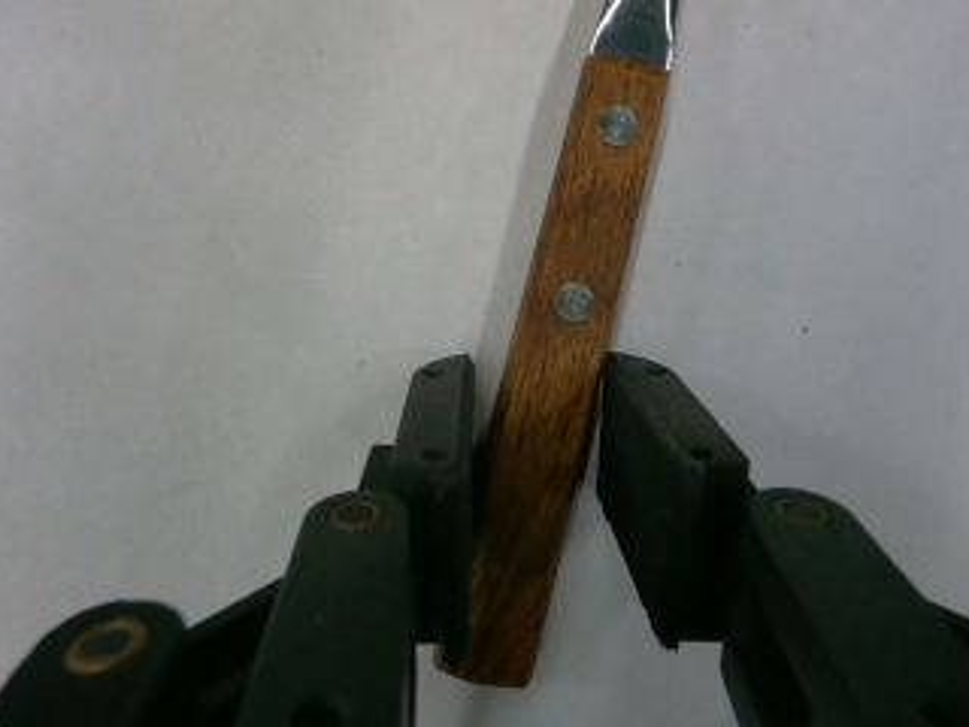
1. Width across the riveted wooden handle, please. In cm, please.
Roughly 1.3 centimetres.
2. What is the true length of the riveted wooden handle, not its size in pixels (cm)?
Roughly 9.8 centimetres.
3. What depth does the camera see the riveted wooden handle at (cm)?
Roughly 9.2 centimetres.
